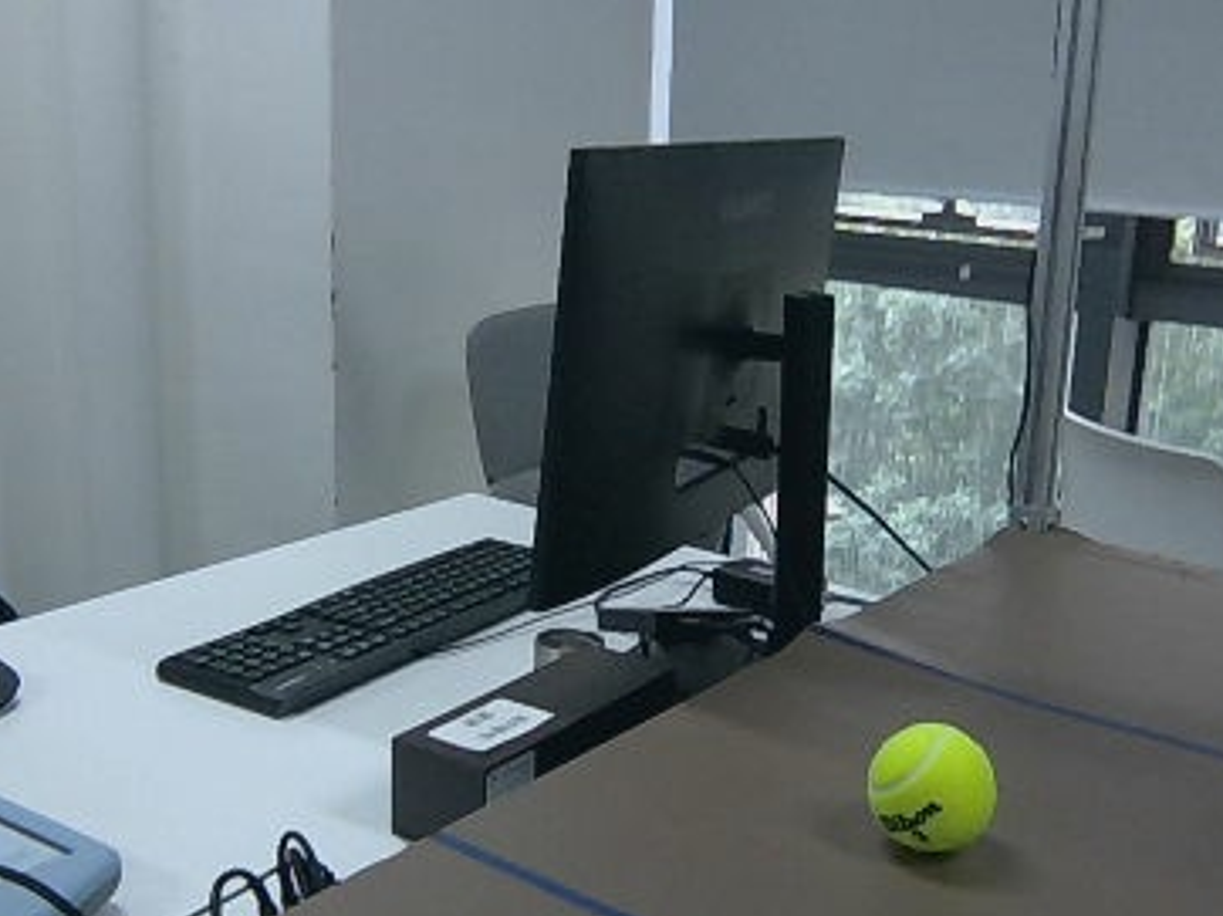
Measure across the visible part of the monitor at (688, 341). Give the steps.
Real size ~ 31.4 cm
Edges: (678, 546), (699, 145)
Size in pixels = sqrt((699 - 678)**2 + (546 - 145)**2) = 402 px
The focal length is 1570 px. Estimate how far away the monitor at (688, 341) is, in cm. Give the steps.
Distance from the camera = focal length * real size / size in pixels = 1570 * 31.4 / 402 = 122.6 cm
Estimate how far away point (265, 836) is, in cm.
103.3
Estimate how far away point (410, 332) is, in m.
2.50
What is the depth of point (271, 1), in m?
2.30
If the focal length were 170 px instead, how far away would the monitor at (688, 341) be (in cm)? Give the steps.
Distance from the camera = focal length * real size / size in pixels = 170 * 31.4 / 402 = 13.3 cm
